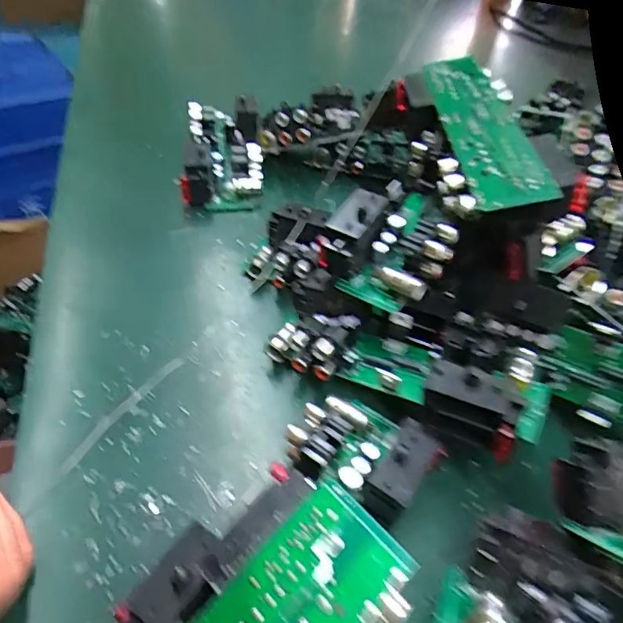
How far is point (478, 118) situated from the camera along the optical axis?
265mm

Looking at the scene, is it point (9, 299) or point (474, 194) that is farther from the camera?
point (9, 299)

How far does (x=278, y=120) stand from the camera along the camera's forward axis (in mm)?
365

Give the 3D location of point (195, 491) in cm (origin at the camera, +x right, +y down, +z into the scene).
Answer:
(-5.3, 8.2, 22.0)

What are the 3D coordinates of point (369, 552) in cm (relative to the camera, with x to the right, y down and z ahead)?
(1.8, 7.3, 14.6)

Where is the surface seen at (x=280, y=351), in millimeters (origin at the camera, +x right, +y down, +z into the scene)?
(-17, 22, 261)

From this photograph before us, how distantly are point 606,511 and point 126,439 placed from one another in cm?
20.5

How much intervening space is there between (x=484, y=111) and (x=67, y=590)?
0.304 m

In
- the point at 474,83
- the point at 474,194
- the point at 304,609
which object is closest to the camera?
the point at 304,609

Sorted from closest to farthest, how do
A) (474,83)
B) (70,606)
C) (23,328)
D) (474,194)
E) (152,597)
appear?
(152,597), (70,606), (474,194), (474,83), (23,328)

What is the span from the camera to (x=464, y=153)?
250mm

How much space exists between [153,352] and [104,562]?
4.26 inches

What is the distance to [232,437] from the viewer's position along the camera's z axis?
0.242 meters

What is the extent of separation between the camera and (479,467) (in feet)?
0.781

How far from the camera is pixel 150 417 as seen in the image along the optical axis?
242 millimetres

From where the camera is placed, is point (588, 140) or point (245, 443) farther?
point (588, 140)

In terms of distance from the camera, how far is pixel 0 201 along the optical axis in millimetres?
1048

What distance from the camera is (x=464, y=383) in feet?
0.674

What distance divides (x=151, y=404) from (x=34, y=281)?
3.010 ft

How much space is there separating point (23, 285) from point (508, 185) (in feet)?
3.388

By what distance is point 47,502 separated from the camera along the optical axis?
0.691ft

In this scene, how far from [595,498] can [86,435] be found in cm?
21.7
